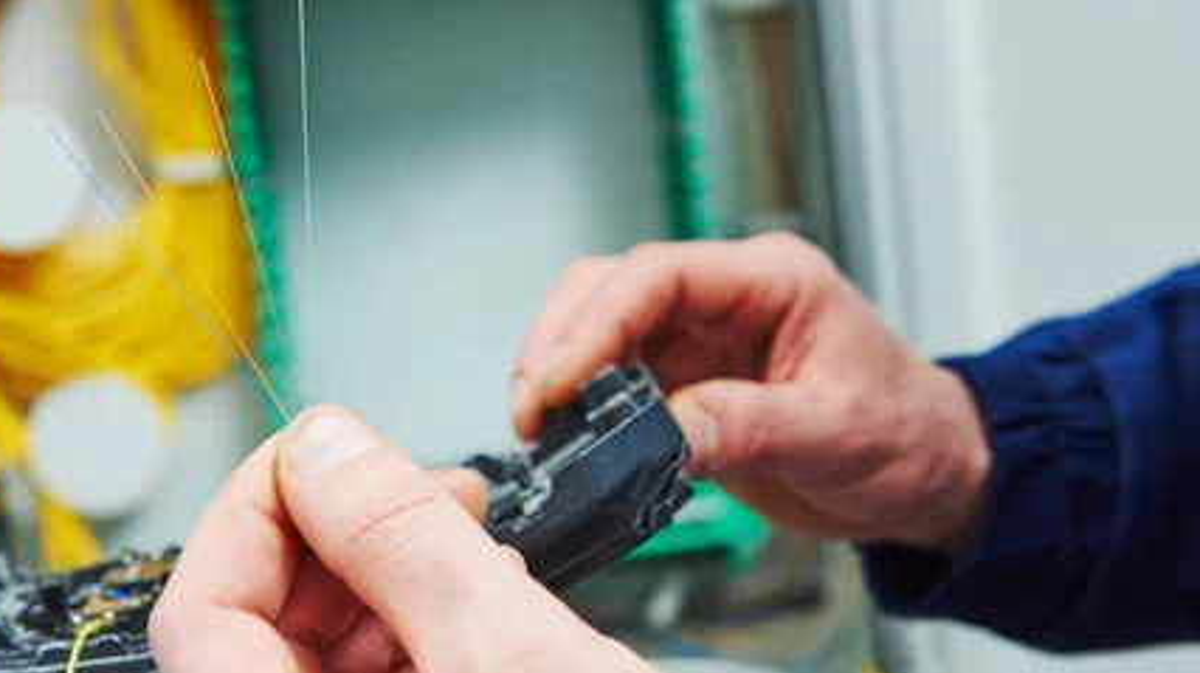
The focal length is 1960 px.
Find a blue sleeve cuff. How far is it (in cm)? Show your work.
Pixel: (1023, 502)
Edges: (981, 626), (1071, 344)
Size in the image = sqrt((1071 - 981)^2 + (626 - 344)^2) = 296 px
True size ≈ 6.8 cm
Depth = focal length * true size / size in the image = 1960 * 6.8 / 296 = 45.0 cm
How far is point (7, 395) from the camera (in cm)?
62.2
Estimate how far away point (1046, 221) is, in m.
0.581
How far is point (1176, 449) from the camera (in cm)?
44.0
